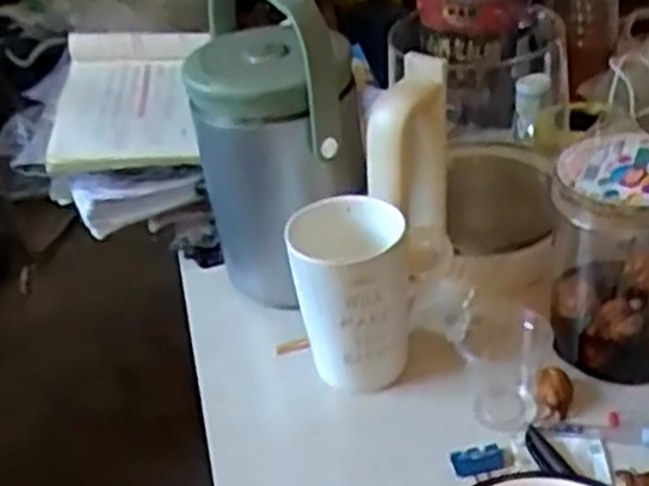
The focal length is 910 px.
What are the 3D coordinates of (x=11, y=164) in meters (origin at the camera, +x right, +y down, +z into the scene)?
(-0.303, -0.076, 0.897)

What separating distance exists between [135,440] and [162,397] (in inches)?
2.64

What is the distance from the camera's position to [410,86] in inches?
25.60

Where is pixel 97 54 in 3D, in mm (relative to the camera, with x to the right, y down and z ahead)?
(-262, -218, 1064)

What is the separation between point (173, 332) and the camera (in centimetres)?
149.3

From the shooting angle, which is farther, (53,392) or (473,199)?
(53,392)

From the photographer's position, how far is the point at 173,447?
117.2cm

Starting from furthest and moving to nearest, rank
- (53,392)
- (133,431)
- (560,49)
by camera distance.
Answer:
(53,392) → (133,431) → (560,49)

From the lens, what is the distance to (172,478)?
3.737ft

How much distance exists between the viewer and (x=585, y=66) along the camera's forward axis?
0.935 m

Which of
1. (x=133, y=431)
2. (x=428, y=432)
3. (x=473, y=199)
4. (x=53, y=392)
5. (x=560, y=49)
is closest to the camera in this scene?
(x=428, y=432)

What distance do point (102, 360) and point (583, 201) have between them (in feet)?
3.542

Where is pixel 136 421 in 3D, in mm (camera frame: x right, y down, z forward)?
(-254, 242, 1246)

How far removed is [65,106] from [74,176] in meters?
0.102

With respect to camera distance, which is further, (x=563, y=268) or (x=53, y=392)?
(x=53, y=392)

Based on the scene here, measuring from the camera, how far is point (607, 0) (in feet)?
2.959

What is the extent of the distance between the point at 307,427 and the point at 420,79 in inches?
10.26

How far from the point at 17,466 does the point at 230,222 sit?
651 mm

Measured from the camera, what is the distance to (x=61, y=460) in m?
1.248

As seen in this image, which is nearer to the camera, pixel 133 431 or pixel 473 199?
pixel 473 199

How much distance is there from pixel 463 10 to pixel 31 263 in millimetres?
1023

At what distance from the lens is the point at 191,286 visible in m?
0.839

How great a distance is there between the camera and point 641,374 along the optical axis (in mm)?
633
